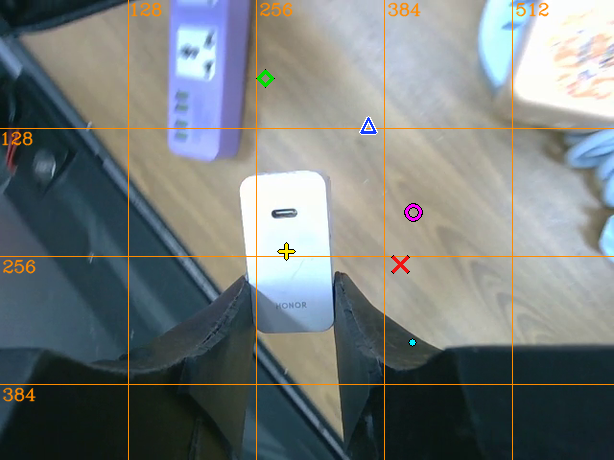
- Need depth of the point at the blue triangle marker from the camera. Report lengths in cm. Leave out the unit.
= 28.6
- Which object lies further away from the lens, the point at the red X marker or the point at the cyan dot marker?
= point at the red X marker
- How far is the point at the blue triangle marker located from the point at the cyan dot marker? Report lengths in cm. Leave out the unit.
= 23.1
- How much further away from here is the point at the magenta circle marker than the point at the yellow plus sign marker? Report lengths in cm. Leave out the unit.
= 15.7
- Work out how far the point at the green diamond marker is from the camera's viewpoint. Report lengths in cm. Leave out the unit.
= 30.7
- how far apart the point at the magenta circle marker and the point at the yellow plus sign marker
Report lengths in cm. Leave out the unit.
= 18.1
